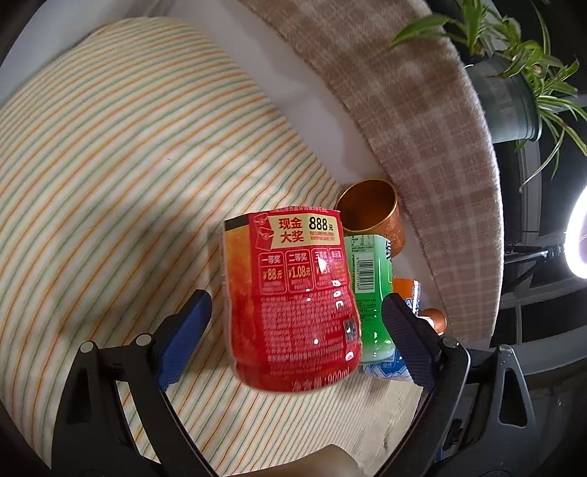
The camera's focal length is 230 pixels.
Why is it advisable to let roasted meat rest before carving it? Resting allows the meat to retain more of its juices when it is carved.
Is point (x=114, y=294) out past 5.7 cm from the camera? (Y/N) Y.
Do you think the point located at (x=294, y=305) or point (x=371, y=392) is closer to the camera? point located at (x=294, y=305)
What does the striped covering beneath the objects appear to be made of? It appears to be made of woven fabric.
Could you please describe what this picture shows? A black two-fingered gripper is positioned around a red container with Chinese lettering, with a green can, a brown cup and a potted plant nearby on a striped covering.
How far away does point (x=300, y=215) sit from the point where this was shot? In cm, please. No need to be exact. 11
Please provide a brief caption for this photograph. Gripper above a red printed container
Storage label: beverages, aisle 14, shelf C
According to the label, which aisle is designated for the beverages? The beverages are designated for aisle 14.
